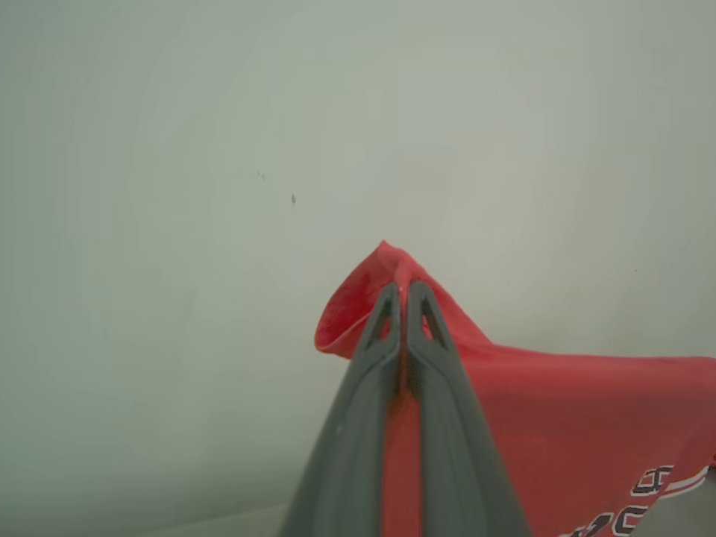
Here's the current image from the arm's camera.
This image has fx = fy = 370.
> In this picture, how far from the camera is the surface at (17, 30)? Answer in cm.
25.8 cm
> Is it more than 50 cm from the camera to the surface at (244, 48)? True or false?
false
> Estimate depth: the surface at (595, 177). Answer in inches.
18.3 in
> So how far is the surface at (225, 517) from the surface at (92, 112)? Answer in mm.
412 mm
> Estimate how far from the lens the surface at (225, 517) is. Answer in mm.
398 mm
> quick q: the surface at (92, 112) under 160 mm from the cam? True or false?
false
